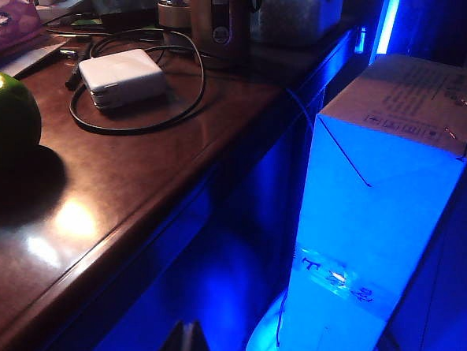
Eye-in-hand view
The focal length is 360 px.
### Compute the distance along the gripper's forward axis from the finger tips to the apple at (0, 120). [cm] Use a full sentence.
To be level with the apple at (0, 120), the gripper must still advance 19.8 cm.

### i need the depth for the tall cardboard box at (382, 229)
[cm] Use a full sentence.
The estimated depth of the tall cardboard box at (382, 229) from the camera is 32.4 cm.

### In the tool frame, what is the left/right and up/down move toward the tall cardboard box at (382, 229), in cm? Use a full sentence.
Move the gripper 15.0 cm to the right and 11.9 cm down.

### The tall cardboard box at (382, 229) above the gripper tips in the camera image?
Yes.

